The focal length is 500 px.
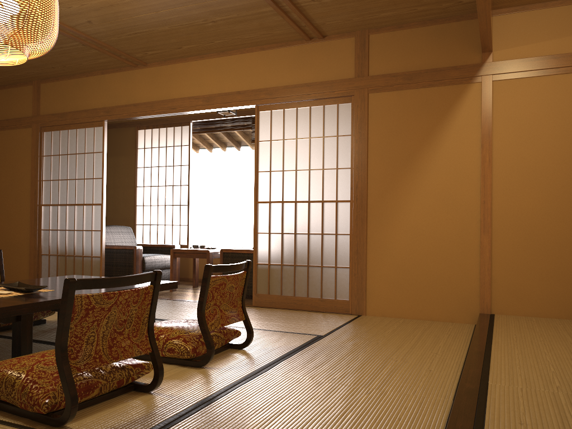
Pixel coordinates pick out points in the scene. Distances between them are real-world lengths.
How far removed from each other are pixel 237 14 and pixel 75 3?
49.9 inches

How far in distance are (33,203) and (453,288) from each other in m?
4.86

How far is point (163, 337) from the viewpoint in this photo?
8.87 ft

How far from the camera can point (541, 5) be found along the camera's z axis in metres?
3.79

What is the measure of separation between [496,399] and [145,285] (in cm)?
224

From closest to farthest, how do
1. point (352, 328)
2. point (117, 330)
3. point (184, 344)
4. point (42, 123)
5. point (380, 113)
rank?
point (117, 330) < point (184, 344) < point (352, 328) < point (380, 113) < point (42, 123)

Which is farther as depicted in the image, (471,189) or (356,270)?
(356,270)

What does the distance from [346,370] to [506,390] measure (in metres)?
0.83

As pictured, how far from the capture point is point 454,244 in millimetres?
4023

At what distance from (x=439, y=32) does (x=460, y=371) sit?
2.82m

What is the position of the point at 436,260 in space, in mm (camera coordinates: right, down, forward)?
(1240, 298, 4078)

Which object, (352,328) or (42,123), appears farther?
(42,123)

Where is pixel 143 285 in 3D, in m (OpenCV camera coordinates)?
(-0.93, 0.40, 3.24)

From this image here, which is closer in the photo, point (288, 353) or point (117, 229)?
point (288, 353)

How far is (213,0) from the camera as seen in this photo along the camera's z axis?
383cm

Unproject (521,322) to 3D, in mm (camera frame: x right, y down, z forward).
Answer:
(1698, 704, 3571)

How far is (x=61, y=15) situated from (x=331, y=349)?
349cm

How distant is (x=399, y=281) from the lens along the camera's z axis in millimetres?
4197

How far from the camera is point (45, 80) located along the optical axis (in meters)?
5.90

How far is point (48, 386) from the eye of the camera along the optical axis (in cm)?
188

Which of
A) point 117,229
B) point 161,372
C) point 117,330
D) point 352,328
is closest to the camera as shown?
point 117,330

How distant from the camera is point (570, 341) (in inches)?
116

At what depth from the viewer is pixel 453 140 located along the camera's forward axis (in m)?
4.04
